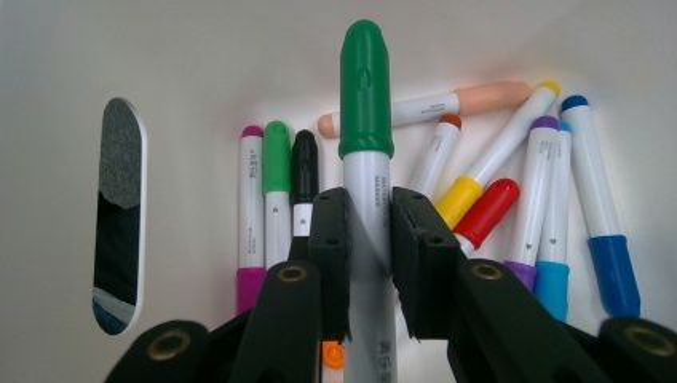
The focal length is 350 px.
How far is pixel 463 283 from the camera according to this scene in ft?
0.22

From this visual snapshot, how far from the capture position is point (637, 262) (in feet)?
0.63

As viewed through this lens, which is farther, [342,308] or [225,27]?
[225,27]

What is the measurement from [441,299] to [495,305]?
16mm

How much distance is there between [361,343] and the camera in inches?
3.40

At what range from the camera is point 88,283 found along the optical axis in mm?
106

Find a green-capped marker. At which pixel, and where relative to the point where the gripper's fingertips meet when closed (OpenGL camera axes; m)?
(364, 96), offset (-0.001, 0.035, 0.008)

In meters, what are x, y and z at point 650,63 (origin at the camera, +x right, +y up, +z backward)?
(0.160, 0.066, -0.176)

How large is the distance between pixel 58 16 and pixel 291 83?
4.61 inches

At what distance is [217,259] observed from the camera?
0.19 meters

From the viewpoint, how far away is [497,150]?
0.21 metres

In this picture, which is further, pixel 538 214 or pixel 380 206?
pixel 538 214

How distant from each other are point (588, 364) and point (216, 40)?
0.588 ft

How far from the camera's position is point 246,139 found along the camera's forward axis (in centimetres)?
21.6

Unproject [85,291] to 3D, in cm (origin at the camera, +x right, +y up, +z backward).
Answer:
(-7.6, -3.0, -10.4)

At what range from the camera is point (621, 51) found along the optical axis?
18.5cm

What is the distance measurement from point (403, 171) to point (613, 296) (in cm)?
13.2
